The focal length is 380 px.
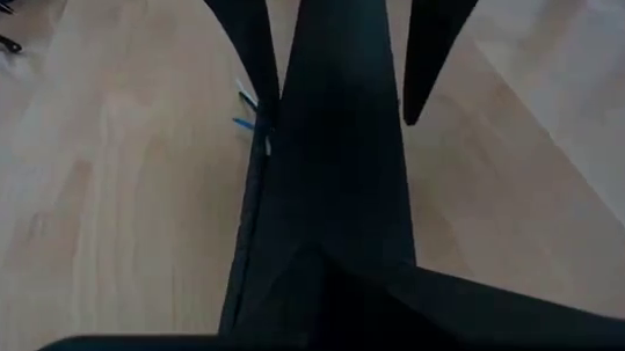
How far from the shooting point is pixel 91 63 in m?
0.244

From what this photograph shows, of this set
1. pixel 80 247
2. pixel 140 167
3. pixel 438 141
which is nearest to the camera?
pixel 80 247

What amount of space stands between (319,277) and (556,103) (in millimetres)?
235

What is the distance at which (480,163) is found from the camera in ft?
0.684

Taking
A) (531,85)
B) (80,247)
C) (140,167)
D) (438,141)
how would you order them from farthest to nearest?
1. (531,85)
2. (438,141)
3. (140,167)
4. (80,247)

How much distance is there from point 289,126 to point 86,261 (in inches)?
4.27

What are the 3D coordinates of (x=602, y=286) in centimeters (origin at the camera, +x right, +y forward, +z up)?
(12.6, 16.7, -4.9)

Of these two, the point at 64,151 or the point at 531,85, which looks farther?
the point at 531,85

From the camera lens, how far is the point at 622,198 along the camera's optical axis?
0.200 metres

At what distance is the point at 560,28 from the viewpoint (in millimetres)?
306

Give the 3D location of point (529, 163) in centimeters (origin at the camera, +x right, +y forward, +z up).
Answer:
(11.8, 21.2, 0.6)

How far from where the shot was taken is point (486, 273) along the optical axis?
0.167 meters

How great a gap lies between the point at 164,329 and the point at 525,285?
153mm

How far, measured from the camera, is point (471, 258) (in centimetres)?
17.2

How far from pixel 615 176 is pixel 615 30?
0.168m

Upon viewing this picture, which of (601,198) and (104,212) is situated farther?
(601,198)

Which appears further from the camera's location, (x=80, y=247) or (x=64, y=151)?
(x=64, y=151)

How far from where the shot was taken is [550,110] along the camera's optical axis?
0.794 ft

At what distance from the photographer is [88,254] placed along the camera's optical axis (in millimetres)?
159

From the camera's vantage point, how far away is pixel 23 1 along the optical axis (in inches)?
11.21

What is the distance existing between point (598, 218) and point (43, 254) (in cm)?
26.3

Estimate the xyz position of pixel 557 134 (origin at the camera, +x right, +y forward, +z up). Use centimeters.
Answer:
(14.3, 22.7, 2.4)

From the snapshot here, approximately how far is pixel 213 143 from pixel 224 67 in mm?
69
